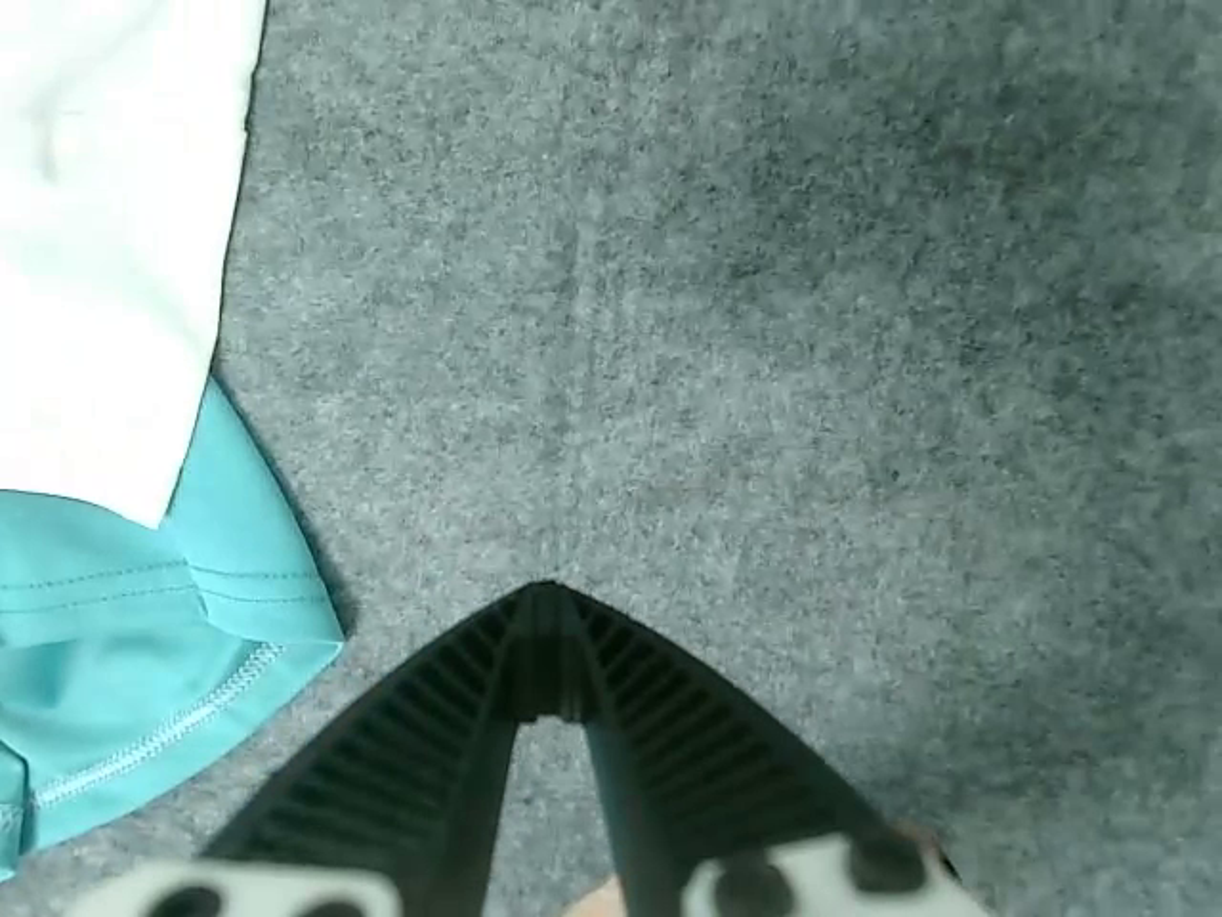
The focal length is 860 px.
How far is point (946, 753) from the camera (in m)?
0.245
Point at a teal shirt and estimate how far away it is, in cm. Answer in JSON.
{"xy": [134, 650], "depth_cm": 24.1}
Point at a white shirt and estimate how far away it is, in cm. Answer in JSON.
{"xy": [105, 249], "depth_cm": 20.5}
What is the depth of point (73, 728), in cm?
24.9
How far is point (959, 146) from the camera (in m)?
0.203
